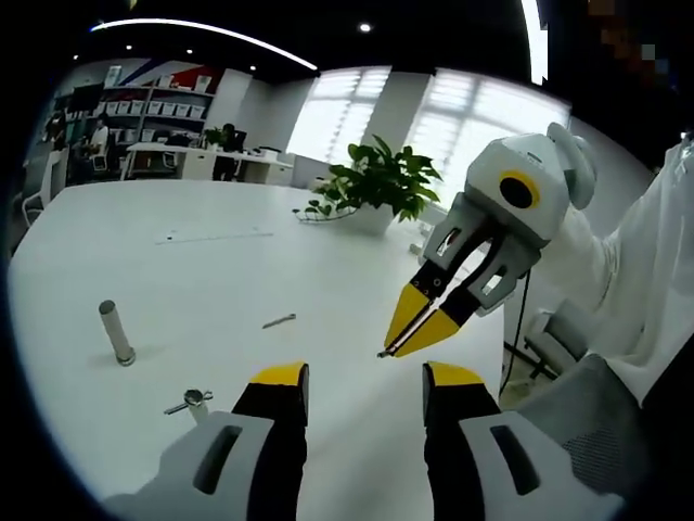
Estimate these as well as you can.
line length point column 495, row 121 to point column 273, row 114 (metres) = 4.20
est. distance point column 508, row 119 to point column 380, row 122 (metres) = 1.57
which farther point column 508, row 119 vs point column 273, row 114 = point column 273, row 114
point column 459, row 356 or point column 380, row 122 in front = point column 459, row 356
point column 406, row 98 depth from viewpoint (metres) = 2.26
point column 251, row 277 z-depth (metres) = 0.34
point column 495, row 121 depth estimate (metres) = 1.79
